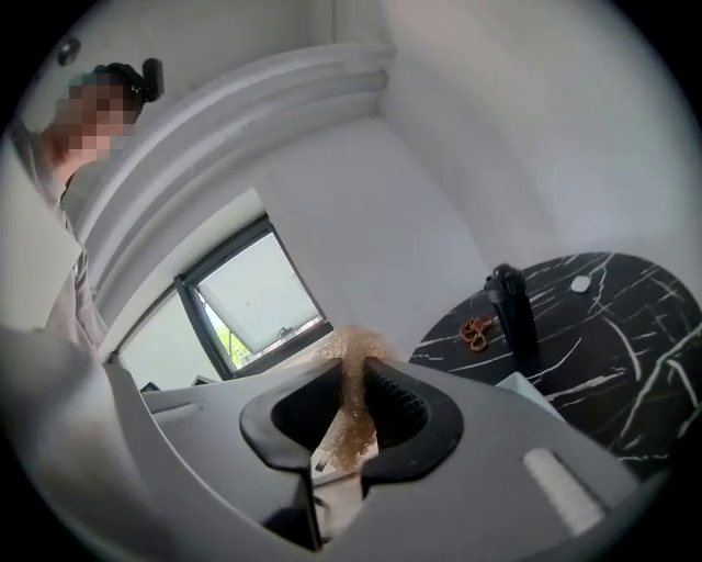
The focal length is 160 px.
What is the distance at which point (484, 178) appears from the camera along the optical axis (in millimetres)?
672

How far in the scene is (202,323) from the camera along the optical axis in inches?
39.41

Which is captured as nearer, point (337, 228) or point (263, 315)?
point (337, 228)

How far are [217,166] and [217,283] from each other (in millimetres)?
917

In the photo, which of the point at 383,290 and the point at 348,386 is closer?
the point at 348,386

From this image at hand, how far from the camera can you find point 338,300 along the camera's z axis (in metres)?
0.822

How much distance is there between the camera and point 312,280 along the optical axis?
32.15 inches

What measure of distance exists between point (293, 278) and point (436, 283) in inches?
41.47

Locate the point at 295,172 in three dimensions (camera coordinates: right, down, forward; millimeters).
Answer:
(-334, -619, 864)

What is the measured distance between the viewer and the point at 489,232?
0.824 m

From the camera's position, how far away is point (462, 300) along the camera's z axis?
0.915 metres

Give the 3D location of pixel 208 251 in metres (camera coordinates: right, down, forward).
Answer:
(-1.117, -0.196, 1.054)

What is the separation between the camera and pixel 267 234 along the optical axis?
117.1cm

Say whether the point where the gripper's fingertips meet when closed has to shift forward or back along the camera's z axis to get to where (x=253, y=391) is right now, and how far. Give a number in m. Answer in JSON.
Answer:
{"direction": "back", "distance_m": 0.049}

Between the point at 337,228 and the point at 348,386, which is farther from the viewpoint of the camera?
the point at 337,228

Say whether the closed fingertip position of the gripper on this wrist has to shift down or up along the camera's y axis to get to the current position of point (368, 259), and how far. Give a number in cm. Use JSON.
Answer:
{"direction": "up", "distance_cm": 14.5}

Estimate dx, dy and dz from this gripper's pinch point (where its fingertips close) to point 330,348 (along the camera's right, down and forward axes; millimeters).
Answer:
(-9, 0, 11)

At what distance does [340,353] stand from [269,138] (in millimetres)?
1227

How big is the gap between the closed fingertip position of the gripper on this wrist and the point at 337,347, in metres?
0.011

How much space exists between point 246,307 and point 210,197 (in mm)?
905

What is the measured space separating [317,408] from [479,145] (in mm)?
1108

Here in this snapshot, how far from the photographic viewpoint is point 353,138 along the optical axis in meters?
0.939

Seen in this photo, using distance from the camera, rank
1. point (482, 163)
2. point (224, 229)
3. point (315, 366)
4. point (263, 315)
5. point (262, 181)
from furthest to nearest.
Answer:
point (263, 315) → point (224, 229) → point (262, 181) → point (482, 163) → point (315, 366)

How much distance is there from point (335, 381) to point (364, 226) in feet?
2.825

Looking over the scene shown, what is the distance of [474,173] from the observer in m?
0.709

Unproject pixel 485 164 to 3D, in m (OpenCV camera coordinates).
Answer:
(0.687, -0.582, 0.617)

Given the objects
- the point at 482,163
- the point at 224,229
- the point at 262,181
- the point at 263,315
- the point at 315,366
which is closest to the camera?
the point at 315,366
